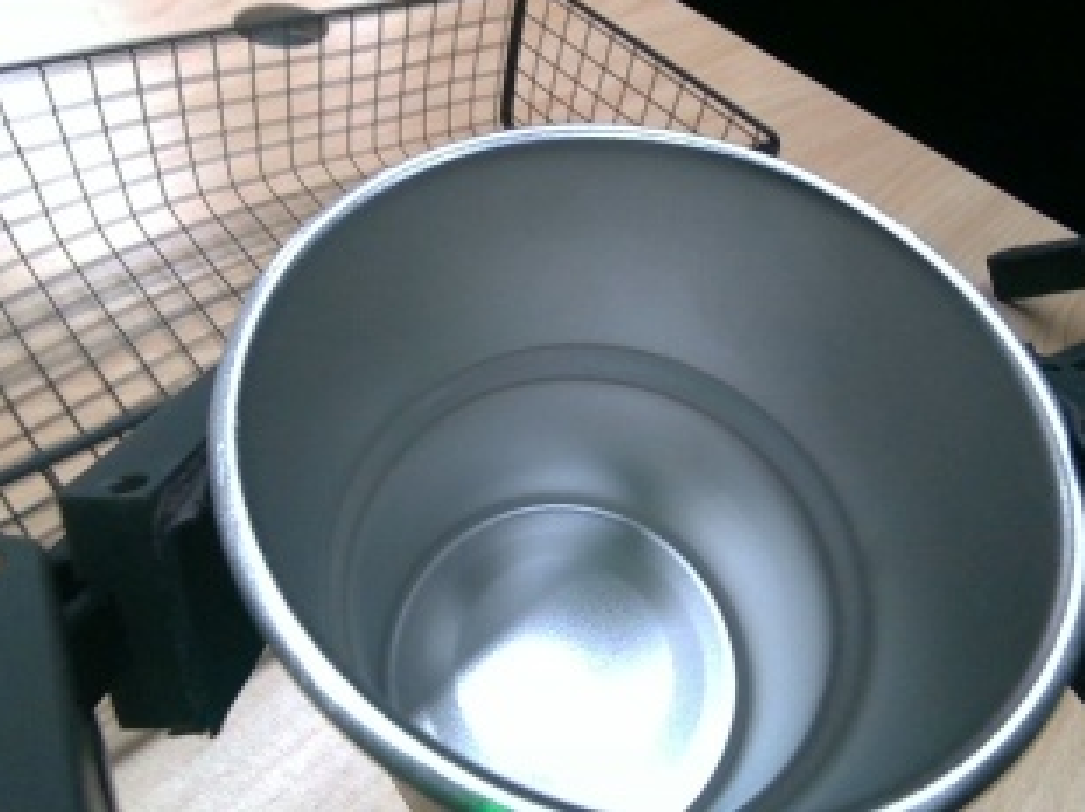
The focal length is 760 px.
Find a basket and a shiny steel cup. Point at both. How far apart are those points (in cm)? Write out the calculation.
Basket: pixel (61, 299), depth ~ 26.9 cm
Shiny steel cup: pixel (652, 523), depth ~ 11.8 cm
Difference in the image plane ~ 20.4 cm
Depth difference = 26.9 - 11.8 = 15.1 cm
Distance = sqrt(difference in the image plane**2 + depth difference**2) = sqrt(20.4**2 + 15.1**2) = 25.4 cm
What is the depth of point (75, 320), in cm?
26.3
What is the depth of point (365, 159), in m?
0.347
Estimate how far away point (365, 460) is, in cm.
9.1
